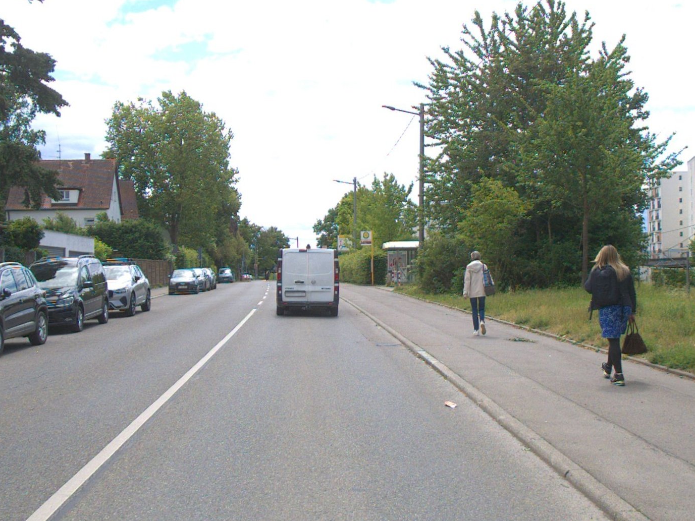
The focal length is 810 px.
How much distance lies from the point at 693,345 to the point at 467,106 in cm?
2883

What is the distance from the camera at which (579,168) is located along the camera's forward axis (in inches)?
1072

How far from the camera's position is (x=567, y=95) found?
2727 cm

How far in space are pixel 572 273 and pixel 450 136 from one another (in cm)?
1098

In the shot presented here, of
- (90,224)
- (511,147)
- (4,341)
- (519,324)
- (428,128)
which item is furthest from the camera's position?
(90,224)

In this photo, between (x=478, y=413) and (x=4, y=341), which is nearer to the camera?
(x=478, y=413)

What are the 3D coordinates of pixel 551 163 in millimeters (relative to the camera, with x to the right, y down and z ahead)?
(6735, -3048, 27041)

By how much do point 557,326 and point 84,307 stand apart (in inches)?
454

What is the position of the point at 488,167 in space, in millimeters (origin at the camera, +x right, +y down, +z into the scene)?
(5975, -3772, 34791)

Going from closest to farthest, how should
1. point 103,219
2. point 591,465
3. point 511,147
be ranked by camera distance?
point 591,465 → point 511,147 → point 103,219

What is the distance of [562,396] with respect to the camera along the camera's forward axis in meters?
9.29

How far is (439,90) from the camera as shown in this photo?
40.0 metres

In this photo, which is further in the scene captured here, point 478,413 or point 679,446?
point 478,413

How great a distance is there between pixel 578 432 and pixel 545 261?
26.5m

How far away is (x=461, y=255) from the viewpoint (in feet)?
117

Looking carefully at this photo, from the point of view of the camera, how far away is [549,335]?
16.5 metres

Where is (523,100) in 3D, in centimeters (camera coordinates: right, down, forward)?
(747, -651, 3489)

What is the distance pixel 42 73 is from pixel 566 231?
21.9 metres

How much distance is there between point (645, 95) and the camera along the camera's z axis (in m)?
37.9

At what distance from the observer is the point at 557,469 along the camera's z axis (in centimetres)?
631

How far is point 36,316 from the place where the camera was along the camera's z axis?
16.6 m

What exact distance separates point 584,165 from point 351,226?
51.3m
